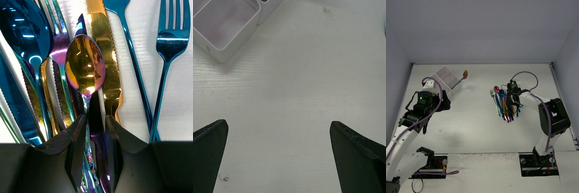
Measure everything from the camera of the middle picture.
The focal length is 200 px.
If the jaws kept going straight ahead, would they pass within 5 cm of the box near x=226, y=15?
no
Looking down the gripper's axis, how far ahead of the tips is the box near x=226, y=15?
around 22.9 cm
